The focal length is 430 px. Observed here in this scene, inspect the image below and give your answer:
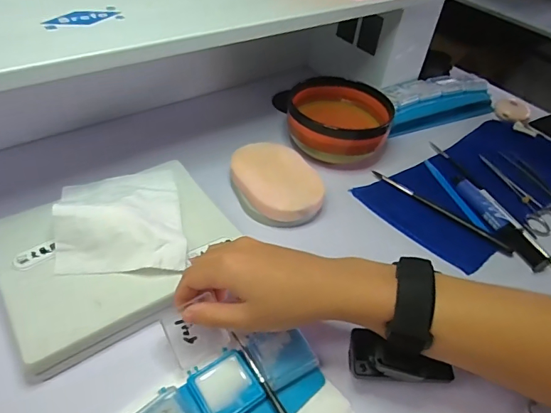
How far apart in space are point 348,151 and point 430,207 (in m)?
0.108

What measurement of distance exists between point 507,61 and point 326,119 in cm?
123.2

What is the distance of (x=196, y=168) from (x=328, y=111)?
0.272 meters

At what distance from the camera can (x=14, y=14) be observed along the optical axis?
0.682 metres

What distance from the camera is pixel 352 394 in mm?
321

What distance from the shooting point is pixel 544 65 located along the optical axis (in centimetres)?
129.5

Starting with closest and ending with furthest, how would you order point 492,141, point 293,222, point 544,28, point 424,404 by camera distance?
point 424,404
point 293,222
point 492,141
point 544,28

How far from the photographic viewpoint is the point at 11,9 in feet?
2.221

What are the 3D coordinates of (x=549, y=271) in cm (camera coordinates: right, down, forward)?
(26.8, 6.4, 42.4)

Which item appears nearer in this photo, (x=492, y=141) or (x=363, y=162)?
(x=363, y=162)

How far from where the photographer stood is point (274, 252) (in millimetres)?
304

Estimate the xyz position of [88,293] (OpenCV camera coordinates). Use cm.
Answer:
(-14.0, 6.4, 32.6)

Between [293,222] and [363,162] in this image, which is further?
[363,162]

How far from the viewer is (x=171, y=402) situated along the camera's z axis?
0.289m

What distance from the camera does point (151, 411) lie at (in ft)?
0.927

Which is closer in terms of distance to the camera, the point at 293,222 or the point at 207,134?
the point at 293,222

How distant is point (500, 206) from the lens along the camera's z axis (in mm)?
470

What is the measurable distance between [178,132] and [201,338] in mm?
424

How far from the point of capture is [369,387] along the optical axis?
328mm

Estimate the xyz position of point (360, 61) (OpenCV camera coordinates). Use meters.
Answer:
(0.120, -0.206, 0.600)

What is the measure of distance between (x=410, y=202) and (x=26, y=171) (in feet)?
1.613

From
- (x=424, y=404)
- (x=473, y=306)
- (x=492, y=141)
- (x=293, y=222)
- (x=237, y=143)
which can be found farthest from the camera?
(x=237, y=143)

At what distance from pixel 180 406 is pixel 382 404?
0.474 feet
